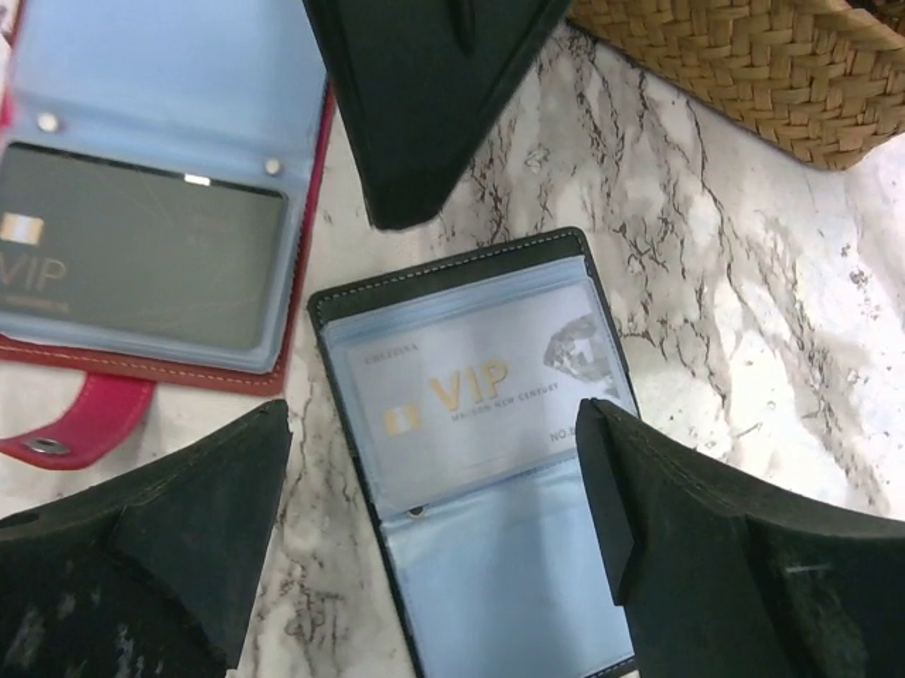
<question>Nearest to the fingers out of the white credit card located at (470,399) and the red card holder located at (111,403)?</question>
<answer>the white credit card</answer>
